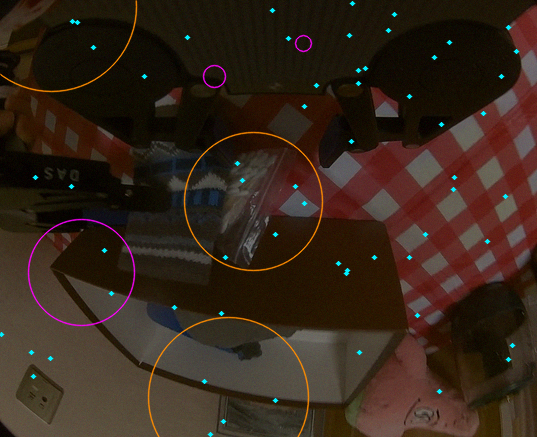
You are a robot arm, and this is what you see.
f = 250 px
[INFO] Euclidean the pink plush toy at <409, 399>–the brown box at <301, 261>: 286 mm
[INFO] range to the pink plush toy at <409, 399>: 253 mm
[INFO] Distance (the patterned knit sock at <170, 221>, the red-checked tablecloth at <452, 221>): 260 mm
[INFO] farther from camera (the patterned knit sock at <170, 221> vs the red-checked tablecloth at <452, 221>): The red-checked tablecloth
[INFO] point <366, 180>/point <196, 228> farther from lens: Point <366, 180>
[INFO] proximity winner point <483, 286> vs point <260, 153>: Point <260, 153>
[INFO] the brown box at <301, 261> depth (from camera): 187 mm
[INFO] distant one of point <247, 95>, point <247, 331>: Point <247, 331>
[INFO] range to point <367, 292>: 158 mm
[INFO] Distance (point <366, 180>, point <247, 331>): 223 mm
